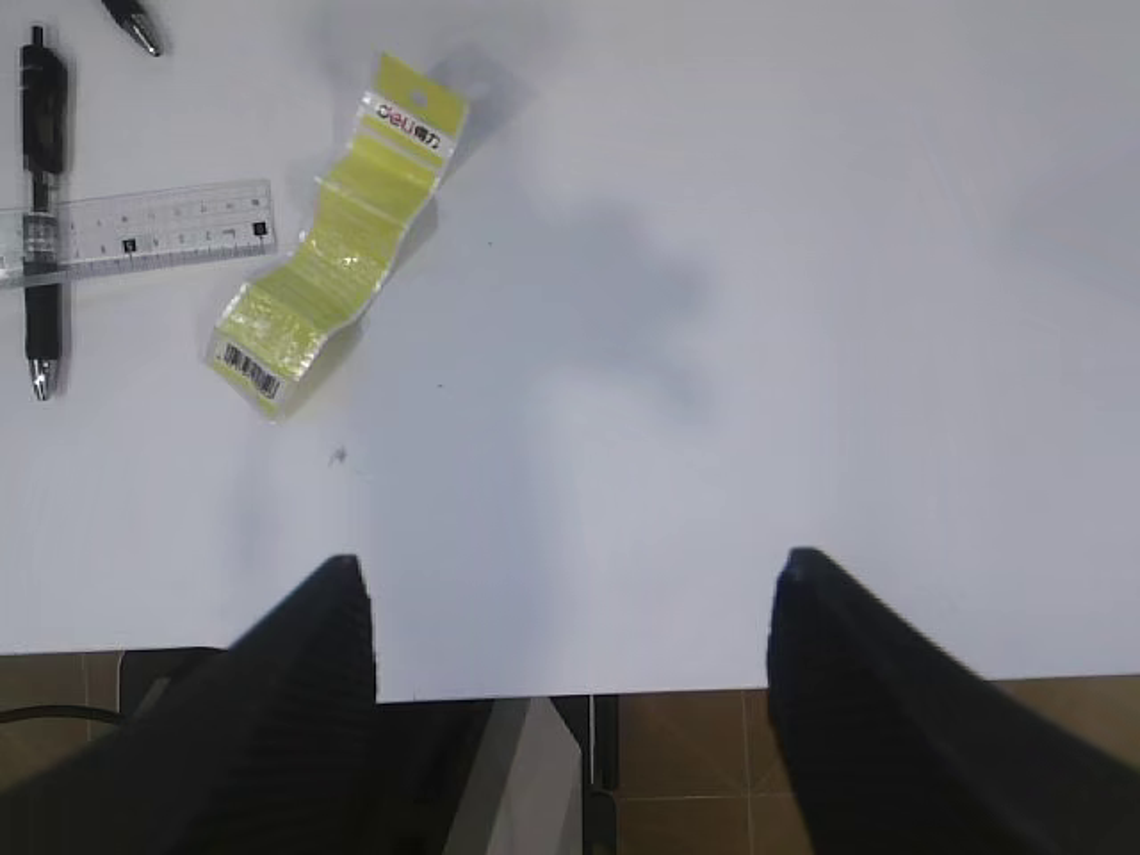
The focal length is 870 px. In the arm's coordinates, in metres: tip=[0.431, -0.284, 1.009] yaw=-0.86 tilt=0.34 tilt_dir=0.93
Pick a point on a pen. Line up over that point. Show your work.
Pen: at (41, 212)
Spot straight below the gripper: (600, 407)
Gap right in the picture ≈ -0.218 m
Gap up in the picture ≈ 0.077 m
Picture right, in the arm's axes = (cos(yaw), sin(yaw)) = (cos(-0.86), sin(-0.86)) = (0.652, -0.758)
Picture up, in the arm's axes = (-sin(yaw), cos(yaw)) = (0.758, 0.652)
Move = gap right × picture right + gap up × picture up = -0.218 × (0.652, -0.758) + 0.077 × (0.758, 0.652) = (-0.084, 0.215) m
Goal = tip + move = (0.431, -0.284) + (-0.084, 0.215) = (0.347, -0.069) m
Distance to move = √((-0.084)² + 0.215²) = 0.231 m
Lined up to begin with (within 0.02 m)? 0.231 ≥ 0.02, so no
